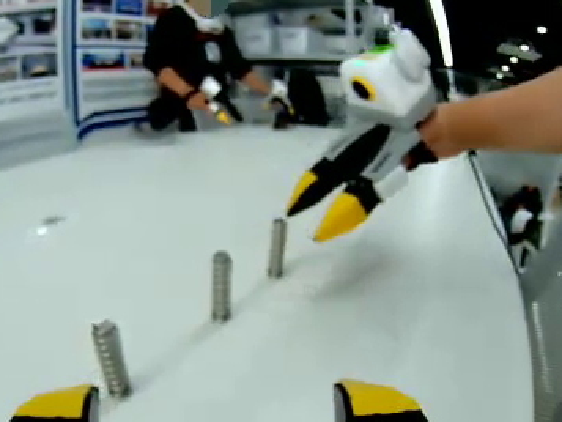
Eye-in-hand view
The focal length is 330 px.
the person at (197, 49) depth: 132.5 centimetres
